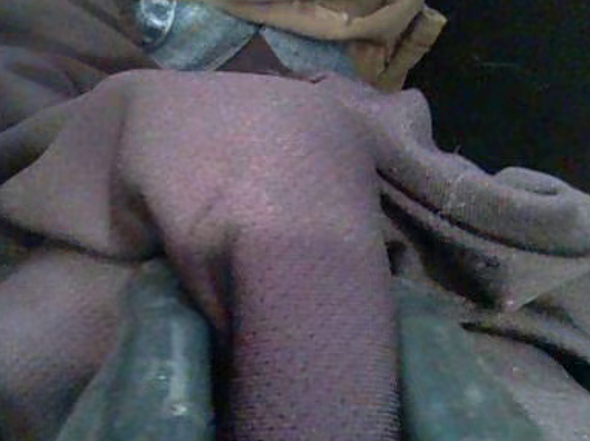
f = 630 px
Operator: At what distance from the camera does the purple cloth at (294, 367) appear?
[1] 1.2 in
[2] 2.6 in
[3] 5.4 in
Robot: [2] 2.6 in
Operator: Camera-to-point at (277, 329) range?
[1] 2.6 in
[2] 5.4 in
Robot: [1] 2.6 in
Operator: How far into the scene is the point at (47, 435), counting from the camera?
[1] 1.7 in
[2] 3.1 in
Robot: [2] 3.1 in
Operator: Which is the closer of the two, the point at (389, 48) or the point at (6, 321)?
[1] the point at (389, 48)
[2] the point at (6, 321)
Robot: [2] the point at (6, 321)
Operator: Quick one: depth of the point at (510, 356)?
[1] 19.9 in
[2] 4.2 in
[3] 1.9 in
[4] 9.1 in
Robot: [2] 4.2 in
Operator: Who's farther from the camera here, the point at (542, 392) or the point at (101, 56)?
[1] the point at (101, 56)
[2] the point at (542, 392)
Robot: [1] the point at (101, 56)
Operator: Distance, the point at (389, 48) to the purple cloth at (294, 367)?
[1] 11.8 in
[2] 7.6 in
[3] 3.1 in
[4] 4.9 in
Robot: [2] 7.6 in
